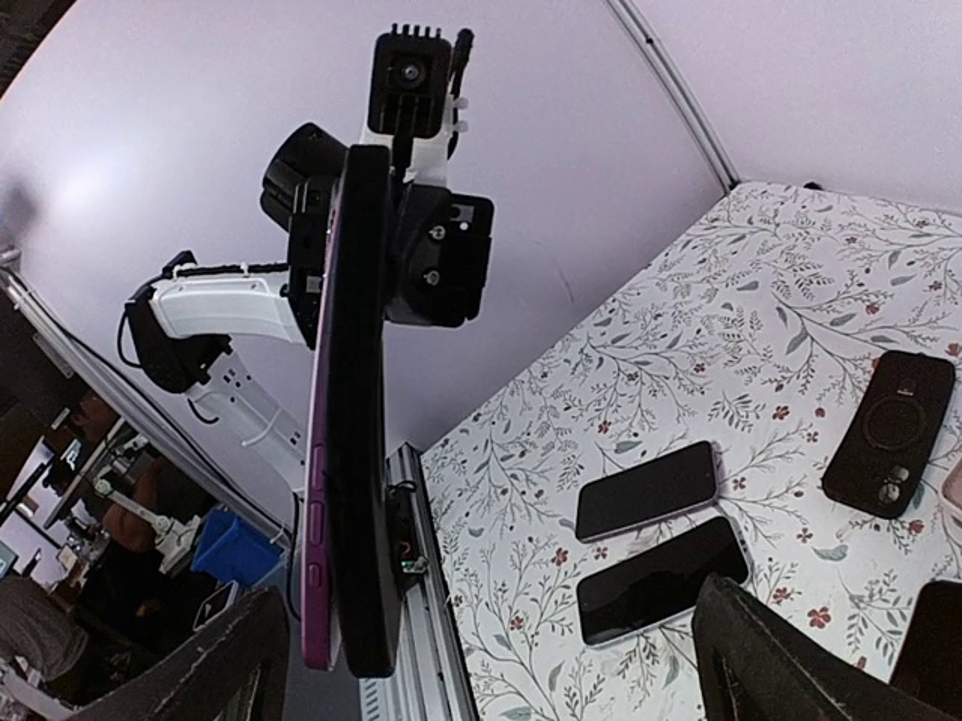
**Question:** From the camera's view, which side of the gripper, left or right, is the same side the phone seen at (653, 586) is on?
**Answer:** right

**Question:** If the photo were rotated 360 degrees, which side would the phone end up on, right or left?
**Answer:** right

